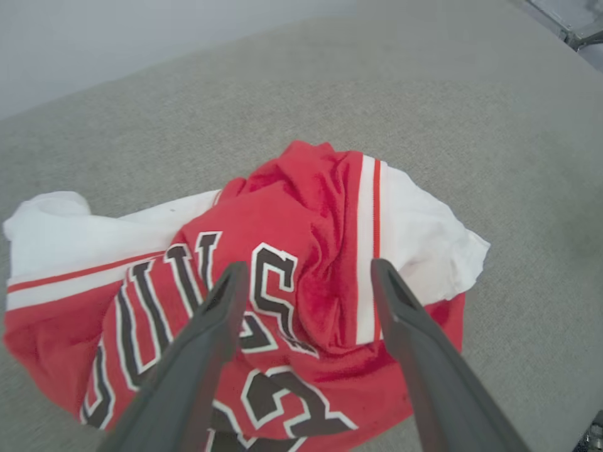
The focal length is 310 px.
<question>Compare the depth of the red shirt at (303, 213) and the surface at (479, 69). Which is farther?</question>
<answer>I think the surface at (479, 69).</answer>
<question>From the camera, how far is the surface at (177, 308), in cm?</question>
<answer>Roughly 15.0 centimeters from the viewpoint.</answer>
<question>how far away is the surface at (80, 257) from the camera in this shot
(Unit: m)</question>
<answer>The depth is 0.181 meters.</answer>
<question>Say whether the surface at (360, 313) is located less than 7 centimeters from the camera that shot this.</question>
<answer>no</answer>
